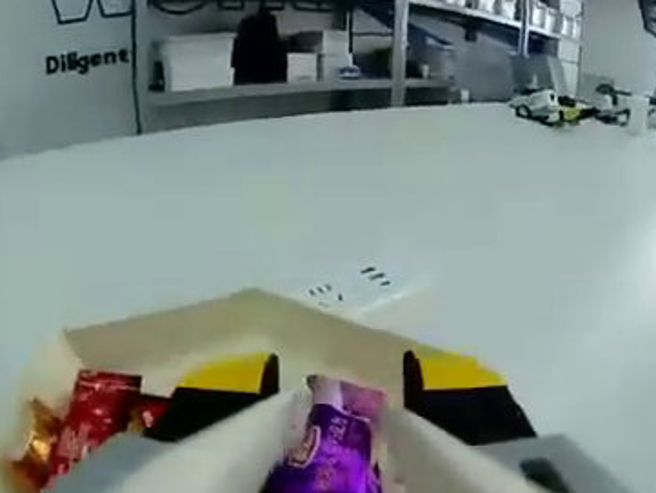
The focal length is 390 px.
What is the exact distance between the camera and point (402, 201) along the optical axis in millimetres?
392

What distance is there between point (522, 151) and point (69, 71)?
2232 millimetres

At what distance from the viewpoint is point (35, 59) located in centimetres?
147.4

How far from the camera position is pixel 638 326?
7.76 inches

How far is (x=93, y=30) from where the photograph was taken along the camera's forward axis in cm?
160.3

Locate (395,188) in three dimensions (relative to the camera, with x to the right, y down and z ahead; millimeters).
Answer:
(76, -65, 425)

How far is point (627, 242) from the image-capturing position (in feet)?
0.970

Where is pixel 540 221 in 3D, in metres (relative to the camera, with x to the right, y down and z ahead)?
(0.214, -0.019, 0.346)

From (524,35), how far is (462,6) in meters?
0.745

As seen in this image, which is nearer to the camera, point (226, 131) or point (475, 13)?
point (226, 131)

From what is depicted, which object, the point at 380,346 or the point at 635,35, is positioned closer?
the point at 380,346

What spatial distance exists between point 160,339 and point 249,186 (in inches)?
10.83

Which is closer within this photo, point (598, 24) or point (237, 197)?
point (237, 197)

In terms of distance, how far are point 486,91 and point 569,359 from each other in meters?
2.638

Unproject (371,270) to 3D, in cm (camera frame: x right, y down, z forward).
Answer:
(3.2, 1.8, 28.0)

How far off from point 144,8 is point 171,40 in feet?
1.051

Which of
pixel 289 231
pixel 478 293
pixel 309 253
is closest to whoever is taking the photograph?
pixel 478 293

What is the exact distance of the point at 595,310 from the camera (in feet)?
0.722

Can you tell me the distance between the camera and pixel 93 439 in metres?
0.120

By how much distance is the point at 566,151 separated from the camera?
0.597m

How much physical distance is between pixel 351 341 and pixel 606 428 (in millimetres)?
141

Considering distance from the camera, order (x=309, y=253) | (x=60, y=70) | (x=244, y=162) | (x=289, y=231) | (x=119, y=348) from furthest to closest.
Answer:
(x=60, y=70)
(x=244, y=162)
(x=289, y=231)
(x=309, y=253)
(x=119, y=348)

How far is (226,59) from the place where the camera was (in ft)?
5.762
